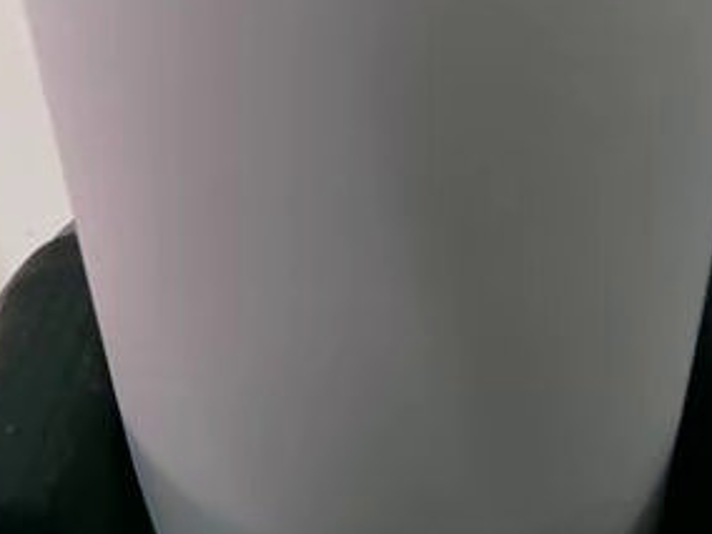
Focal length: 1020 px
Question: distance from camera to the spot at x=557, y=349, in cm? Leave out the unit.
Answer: 5.4

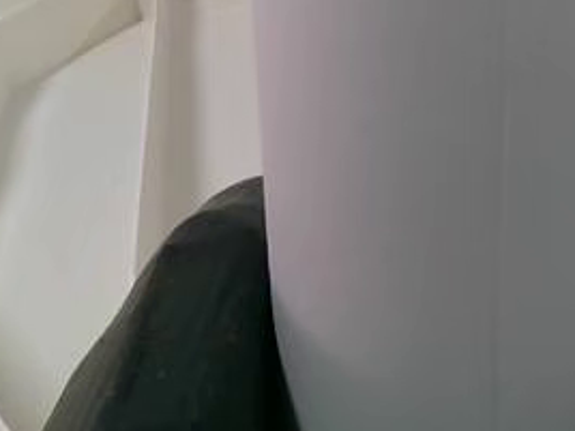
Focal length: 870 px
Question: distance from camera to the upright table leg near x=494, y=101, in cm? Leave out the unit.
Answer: 5.4

